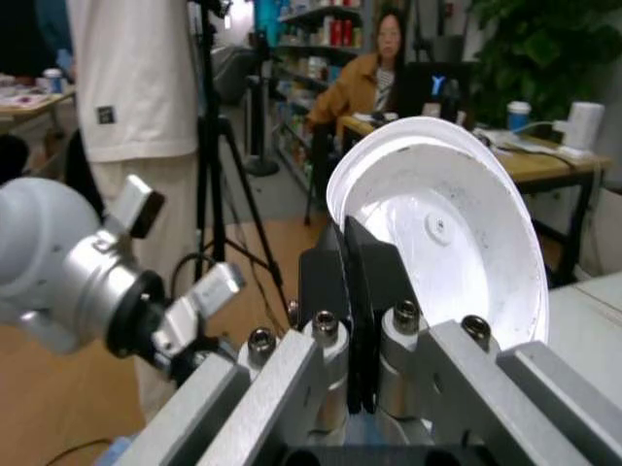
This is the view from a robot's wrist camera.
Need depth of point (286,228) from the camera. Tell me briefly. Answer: Measured from the camera, point (286,228) is 99.4 in away.
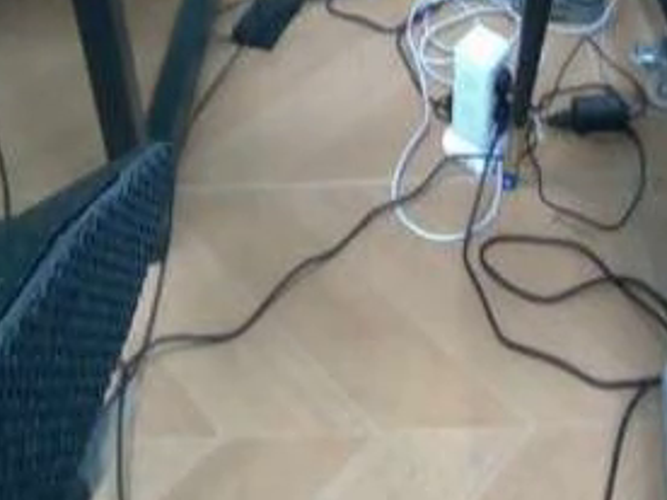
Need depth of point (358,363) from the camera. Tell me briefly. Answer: Measured from the camera, point (358,363) is 42.5 in away.
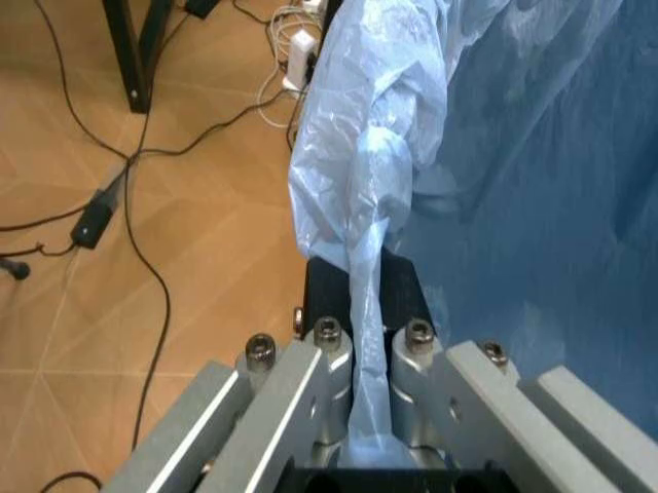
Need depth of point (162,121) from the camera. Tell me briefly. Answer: Measured from the camera, point (162,121) is 42.9 in away.
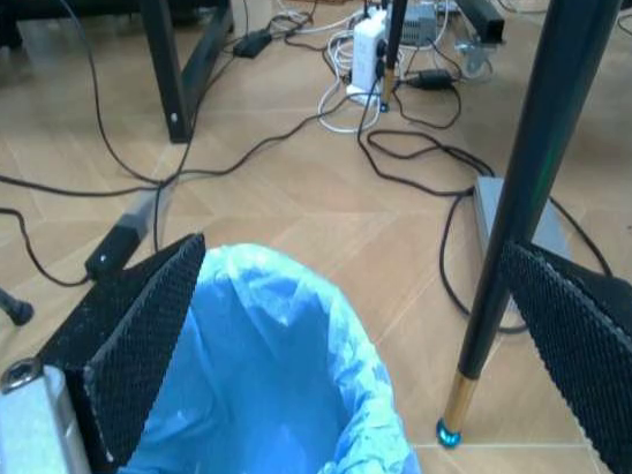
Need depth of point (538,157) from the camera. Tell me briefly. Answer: Measured from the camera, point (538,157) is 12.7 in away.
